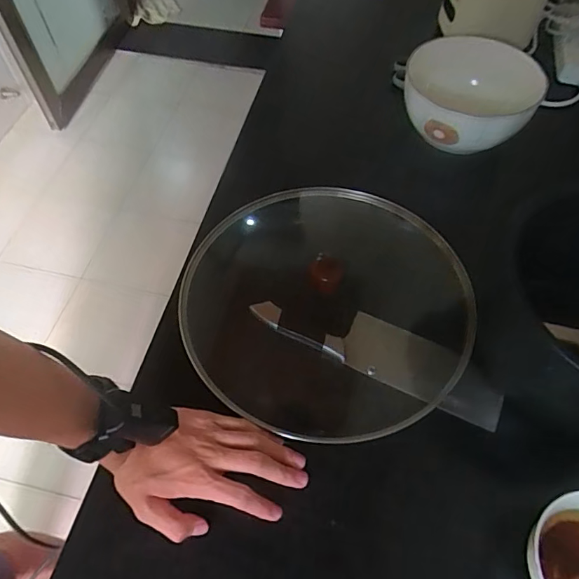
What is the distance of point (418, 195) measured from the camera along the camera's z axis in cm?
75.9

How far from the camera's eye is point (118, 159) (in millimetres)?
1856

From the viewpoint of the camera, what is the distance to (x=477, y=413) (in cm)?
48.2

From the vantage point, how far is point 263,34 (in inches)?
79.28

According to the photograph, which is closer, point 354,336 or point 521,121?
point 354,336

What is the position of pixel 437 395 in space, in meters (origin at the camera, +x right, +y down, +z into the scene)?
(0.154, 0.111, 0.482)

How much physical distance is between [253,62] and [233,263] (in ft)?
4.60

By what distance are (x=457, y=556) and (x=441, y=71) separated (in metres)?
0.62

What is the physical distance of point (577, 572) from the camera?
1.294ft

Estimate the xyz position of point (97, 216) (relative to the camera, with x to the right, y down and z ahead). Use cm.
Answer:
(-72.3, -27.6, 174.0)

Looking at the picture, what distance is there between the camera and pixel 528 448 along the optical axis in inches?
18.25

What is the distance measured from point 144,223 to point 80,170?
0.32m

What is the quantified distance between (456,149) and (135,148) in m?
1.58

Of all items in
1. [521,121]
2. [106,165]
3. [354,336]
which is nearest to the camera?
[354,336]

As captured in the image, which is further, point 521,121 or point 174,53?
point 174,53

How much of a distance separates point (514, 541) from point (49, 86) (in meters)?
1.88

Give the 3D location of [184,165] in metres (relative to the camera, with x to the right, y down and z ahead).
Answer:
(-0.447, -0.525, 1.957)

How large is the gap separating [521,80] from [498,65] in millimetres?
41

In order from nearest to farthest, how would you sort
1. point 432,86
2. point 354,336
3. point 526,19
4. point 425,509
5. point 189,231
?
1. point 425,509
2. point 354,336
3. point 432,86
4. point 526,19
5. point 189,231

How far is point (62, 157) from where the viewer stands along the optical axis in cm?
173.7

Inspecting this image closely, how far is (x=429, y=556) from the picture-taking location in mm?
418

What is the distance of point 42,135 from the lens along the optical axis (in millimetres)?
1720

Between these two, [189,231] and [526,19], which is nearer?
[526,19]
